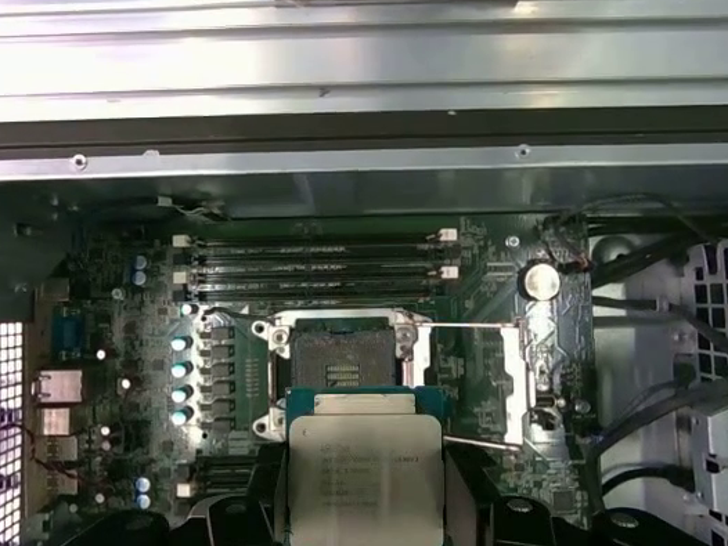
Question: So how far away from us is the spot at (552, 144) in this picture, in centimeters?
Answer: 17.1 centimeters

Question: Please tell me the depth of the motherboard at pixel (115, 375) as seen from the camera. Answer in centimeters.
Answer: 30.7 centimeters

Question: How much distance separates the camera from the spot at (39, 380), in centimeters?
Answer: 27.7 centimeters

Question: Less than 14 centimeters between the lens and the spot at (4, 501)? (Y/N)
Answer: N

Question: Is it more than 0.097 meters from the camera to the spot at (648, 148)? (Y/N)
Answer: Y

